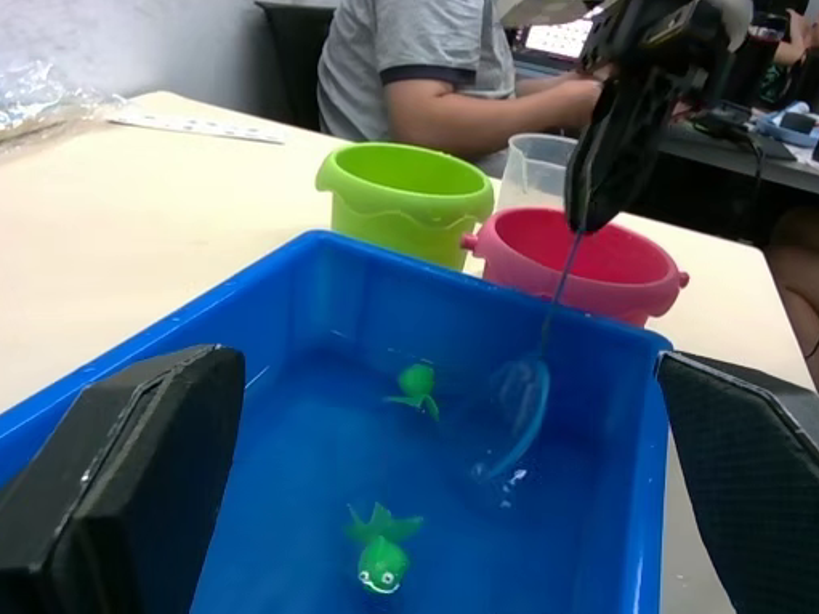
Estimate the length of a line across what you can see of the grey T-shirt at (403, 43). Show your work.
True span ≈ 26.9 cm
Edges: (326, 43), (507, 43)
Span in pixels = 507 - 326 = 181 px
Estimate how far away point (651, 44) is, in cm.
24.6
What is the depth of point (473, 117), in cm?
86.3
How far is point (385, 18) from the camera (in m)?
0.854
